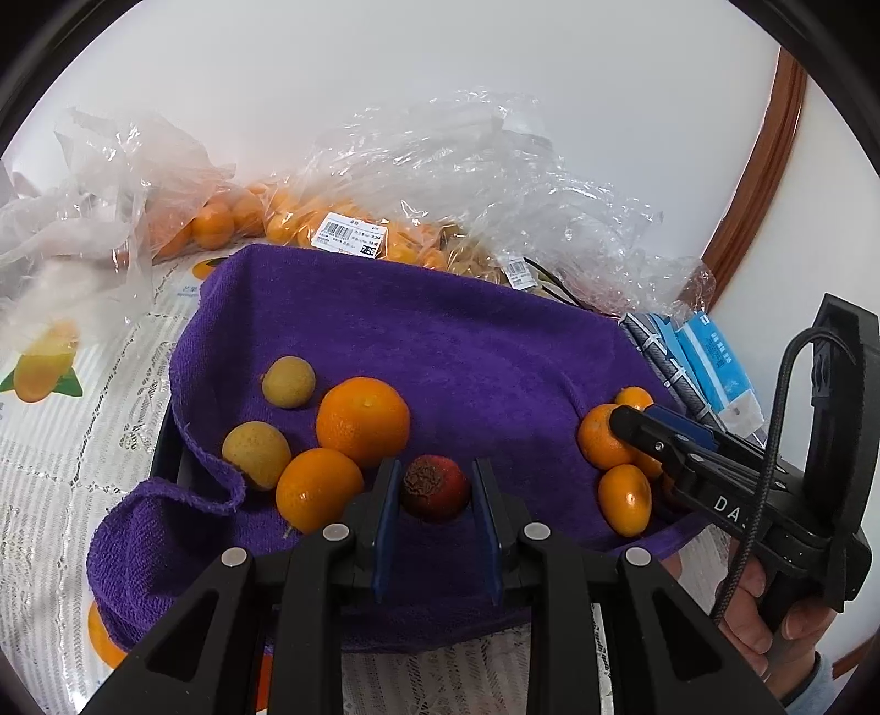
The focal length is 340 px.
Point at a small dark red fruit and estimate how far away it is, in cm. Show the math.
Position in the image: (434, 485)
Endpoints: (432, 522), (440, 455)
Span in pixels = sqrt((440 - 432)^2 + (522 - 455)^2) = 67 px
True span: about 2.3 cm
Distance from the camera = focal length * true span / span in pixels = 340 * 2.3 / 67 = 11.7 cm
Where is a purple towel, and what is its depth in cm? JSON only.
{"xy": [440, 351], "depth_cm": 22.1}
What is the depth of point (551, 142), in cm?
31.6
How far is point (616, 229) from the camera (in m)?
0.336
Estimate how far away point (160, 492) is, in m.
0.073
